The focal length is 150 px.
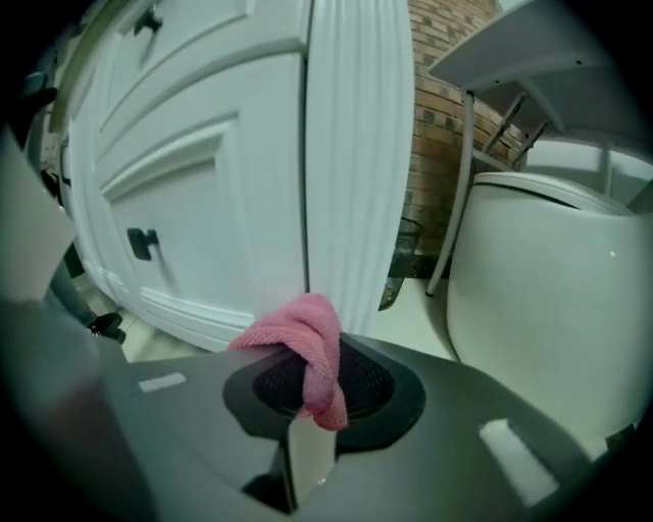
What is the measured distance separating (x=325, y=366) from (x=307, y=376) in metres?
0.017

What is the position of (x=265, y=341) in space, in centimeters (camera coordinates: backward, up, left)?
(-8.2, -4.9, 3.8)

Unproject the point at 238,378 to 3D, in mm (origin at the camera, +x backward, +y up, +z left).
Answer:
(-48, -49, 37)

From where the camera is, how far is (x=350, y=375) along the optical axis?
88 mm

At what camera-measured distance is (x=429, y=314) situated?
41.4 cm

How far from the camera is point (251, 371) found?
0.055 m

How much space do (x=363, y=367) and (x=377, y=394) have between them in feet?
0.053

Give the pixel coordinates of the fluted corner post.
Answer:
(357, 153)

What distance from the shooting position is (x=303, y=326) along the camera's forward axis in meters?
0.093

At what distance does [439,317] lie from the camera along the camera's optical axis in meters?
0.402

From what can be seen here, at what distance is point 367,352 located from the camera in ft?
0.251

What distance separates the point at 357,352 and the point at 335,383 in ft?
0.121

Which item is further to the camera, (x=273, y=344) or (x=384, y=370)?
(x=273, y=344)

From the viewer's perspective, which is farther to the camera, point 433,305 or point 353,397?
point 433,305

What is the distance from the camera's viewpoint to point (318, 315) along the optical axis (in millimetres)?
98

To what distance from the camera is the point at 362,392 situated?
0.244ft

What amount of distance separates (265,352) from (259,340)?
1.1cm

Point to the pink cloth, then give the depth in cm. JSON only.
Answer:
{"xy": [312, 351], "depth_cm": 8.6}

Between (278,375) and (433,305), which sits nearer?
(278,375)
